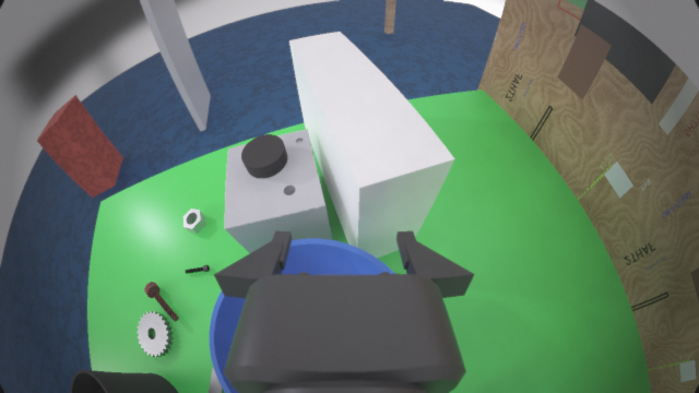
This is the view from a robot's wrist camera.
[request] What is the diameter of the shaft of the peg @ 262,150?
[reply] roughly 40 mm
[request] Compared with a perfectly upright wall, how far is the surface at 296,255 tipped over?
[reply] roughly 18°
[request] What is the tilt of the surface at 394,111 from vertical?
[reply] roughly 90°
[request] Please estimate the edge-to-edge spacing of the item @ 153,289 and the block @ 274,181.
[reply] roughly 113 mm
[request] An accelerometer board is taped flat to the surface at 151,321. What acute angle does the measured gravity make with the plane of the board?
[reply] roughly 90°
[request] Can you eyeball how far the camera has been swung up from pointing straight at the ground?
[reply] roughly 33°
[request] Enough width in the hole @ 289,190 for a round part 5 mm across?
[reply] yes
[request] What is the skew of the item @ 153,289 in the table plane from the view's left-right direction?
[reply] roughly 29°
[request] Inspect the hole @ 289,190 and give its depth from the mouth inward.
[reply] roughly 9 mm
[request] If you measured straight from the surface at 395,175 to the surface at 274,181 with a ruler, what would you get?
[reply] roughly 113 mm
